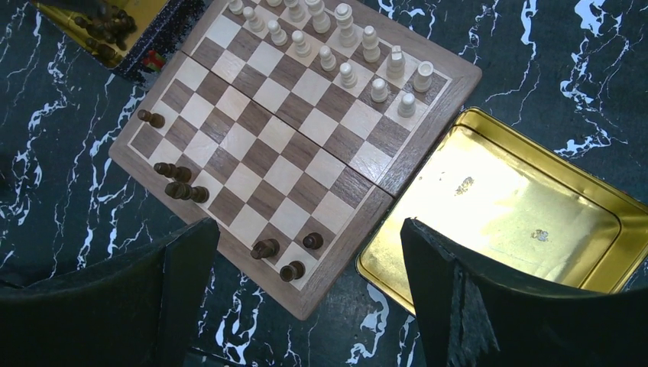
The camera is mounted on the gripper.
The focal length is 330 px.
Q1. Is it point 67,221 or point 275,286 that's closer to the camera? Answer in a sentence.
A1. Measured from the camera, the closer of point 67,221 and point 275,286 is point 275,286.

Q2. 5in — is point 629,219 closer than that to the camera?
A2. No

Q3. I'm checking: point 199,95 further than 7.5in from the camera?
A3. Yes

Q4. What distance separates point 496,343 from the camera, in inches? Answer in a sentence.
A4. Point 496,343 lies at roughly 2.7in from the camera.

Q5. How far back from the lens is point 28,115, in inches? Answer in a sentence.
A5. Point 28,115 lies at roughly 17.0in from the camera.

